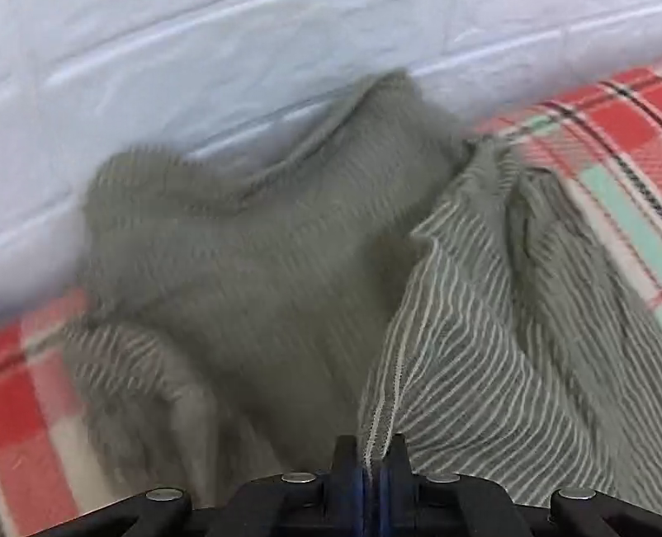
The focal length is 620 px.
camera-to-surface at 591,190 distance: 30.2cm
far object the surface at 479,170 vs the surface at 567,319: The surface at 479,170
estimated depth of the surface at 342,195: 27.7cm
the surface at 23,266 depth: 28.8cm
the surface at 221,97 → the surface at 479,170 length: 12.3cm
viewer distance to the surface at 221,97: 27.6cm
camera-to-surface at 256,120 distance: 29.8cm
